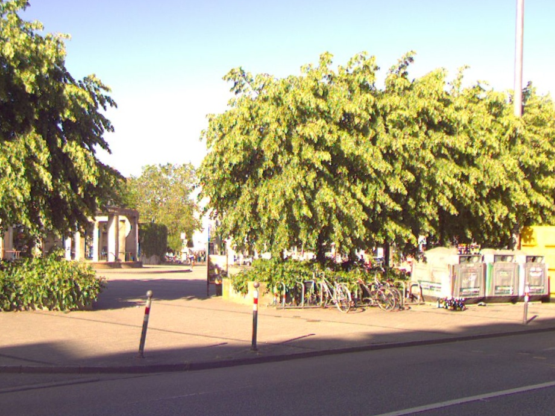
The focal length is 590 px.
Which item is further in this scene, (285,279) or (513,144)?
(513,144)

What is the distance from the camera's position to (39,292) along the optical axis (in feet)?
42.6

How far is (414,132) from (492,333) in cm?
712

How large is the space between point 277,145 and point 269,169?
97cm

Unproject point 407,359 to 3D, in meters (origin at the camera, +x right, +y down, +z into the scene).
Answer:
(1.87, 2.14, 9.07)

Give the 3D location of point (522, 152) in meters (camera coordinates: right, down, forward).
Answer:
(7.71, -1.66, 20.86)

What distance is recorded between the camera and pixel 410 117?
18.6 meters

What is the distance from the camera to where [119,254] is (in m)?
39.8

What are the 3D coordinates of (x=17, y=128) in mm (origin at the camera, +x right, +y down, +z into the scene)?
(-5924, -1777, 12900)

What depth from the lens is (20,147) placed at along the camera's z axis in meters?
12.4

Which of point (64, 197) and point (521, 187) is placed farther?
point (521, 187)

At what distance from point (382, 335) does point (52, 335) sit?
5.99 meters

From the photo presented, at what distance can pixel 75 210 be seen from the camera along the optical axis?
14.5 metres

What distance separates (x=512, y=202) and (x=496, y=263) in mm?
2887

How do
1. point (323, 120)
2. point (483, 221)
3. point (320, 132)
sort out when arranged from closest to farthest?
point (320, 132) < point (323, 120) < point (483, 221)

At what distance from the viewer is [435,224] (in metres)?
21.2

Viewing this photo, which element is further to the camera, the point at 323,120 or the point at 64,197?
the point at 323,120

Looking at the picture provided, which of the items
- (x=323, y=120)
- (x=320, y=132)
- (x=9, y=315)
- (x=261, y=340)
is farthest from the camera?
(x=323, y=120)

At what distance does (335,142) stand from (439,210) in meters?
6.74

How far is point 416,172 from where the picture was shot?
18436mm

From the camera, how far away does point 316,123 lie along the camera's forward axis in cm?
1593

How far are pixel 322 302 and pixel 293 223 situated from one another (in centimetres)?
249

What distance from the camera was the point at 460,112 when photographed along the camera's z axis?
19.4 m
